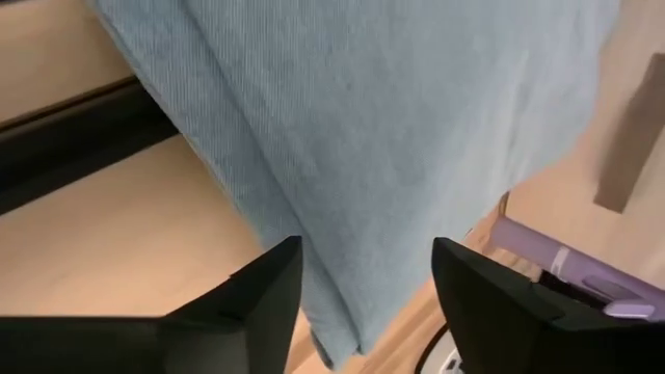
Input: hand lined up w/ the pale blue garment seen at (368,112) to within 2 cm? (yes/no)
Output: no
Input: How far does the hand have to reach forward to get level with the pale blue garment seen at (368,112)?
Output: 24 mm
